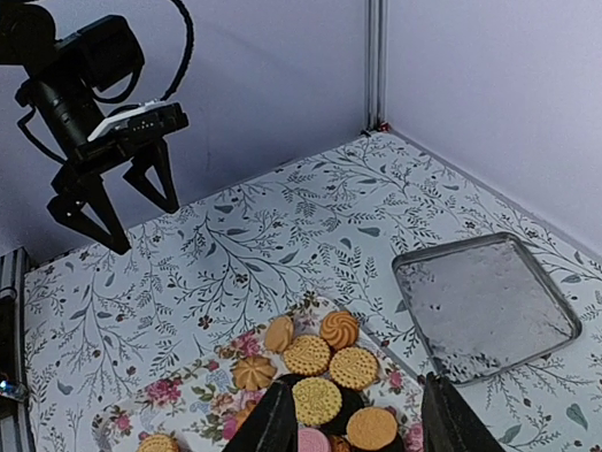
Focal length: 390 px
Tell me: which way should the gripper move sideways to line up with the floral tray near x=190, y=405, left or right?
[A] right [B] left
B
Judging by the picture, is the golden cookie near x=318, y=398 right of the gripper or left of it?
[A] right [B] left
B
